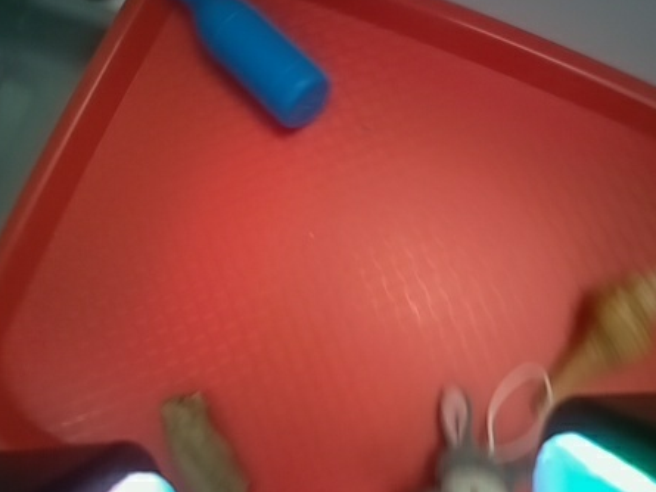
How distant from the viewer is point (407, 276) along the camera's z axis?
0.24 m

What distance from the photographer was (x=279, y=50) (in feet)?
0.80

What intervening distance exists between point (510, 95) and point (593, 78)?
0.04 metres

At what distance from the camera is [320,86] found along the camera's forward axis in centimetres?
24.3

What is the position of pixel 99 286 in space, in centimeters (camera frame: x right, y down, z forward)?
(-11.6, 2.0, 24.9)

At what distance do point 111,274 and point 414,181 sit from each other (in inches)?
6.35

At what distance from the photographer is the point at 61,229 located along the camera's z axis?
256 mm

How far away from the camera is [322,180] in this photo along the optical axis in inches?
9.97

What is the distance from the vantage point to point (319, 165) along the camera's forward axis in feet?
0.84

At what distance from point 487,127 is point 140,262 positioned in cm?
19.2

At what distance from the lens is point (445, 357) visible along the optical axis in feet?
0.76

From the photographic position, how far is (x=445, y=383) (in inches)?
8.95

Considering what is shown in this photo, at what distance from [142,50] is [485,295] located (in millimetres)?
225

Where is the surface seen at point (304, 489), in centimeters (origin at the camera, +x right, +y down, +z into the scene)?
(-1.2, 11.4, 22.1)

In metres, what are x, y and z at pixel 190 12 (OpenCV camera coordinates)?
(-0.076, -0.130, 0.276)

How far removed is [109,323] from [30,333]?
0.140 ft

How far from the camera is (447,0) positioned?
269mm

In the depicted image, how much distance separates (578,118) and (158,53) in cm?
23.2
